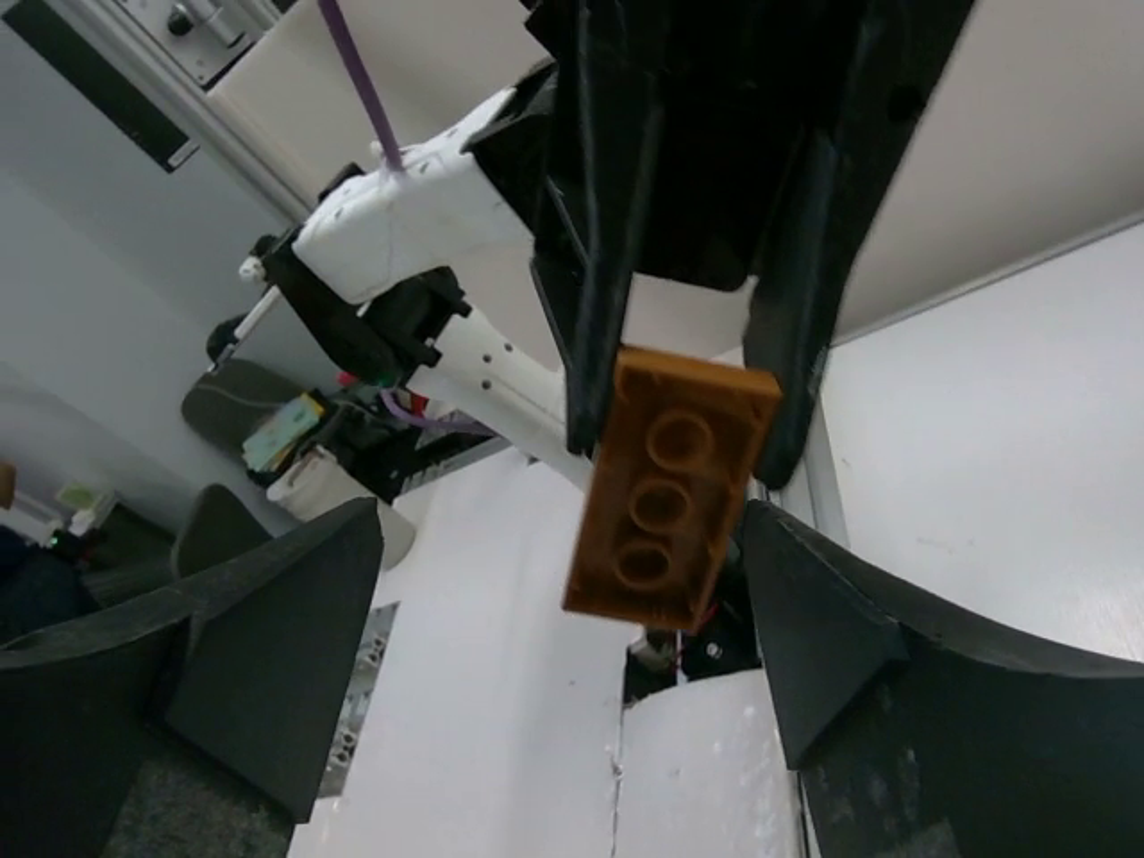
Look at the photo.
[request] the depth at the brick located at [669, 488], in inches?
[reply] Its depth is about 6 inches.
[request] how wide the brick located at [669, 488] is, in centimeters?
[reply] 3 centimeters, roughly.
